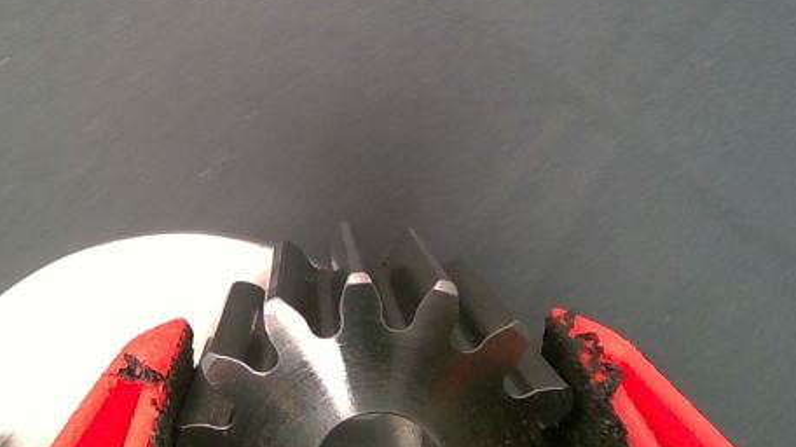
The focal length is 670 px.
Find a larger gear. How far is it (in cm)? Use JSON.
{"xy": [369, 407], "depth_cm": 7.8}
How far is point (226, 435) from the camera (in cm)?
7.8
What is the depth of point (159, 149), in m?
0.16
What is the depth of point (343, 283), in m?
0.08
